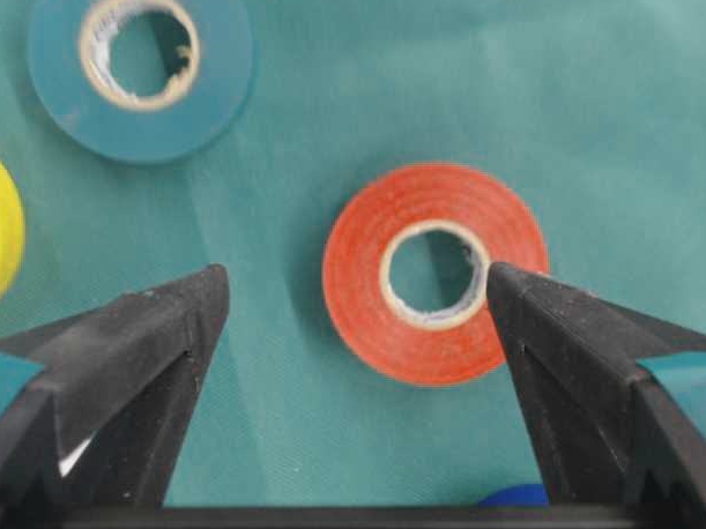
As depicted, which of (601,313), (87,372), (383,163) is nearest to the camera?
(87,372)

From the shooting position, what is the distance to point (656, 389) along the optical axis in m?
0.093

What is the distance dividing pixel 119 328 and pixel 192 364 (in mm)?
29

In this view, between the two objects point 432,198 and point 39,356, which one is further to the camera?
point 432,198

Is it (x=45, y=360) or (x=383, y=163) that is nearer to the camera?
(x=45, y=360)

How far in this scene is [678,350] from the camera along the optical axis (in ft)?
0.344

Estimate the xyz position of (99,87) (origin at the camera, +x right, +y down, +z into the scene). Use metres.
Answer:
(-0.081, -0.057, 0.234)

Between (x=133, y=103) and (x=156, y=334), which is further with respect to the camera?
(x=133, y=103)

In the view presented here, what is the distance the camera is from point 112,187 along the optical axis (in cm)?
25.5

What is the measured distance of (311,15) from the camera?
250 millimetres

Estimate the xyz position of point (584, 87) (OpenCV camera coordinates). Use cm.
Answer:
(8.0, -6.2, 25.5)

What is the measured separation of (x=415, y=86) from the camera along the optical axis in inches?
9.98

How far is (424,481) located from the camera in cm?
27.0

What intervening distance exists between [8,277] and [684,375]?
223 millimetres

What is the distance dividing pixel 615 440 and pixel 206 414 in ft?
0.620

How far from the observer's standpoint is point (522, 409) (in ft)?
0.470

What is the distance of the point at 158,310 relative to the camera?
0.421 feet

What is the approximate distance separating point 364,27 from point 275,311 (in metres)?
0.103

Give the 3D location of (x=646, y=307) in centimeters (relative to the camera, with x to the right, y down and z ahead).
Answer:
(10.6, 1.6, 26.5)

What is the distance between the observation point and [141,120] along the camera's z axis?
9.29 inches

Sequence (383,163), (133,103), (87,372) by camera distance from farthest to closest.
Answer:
(383,163), (133,103), (87,372)

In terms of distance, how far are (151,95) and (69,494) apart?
0.178 m

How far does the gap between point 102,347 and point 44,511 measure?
0.026m
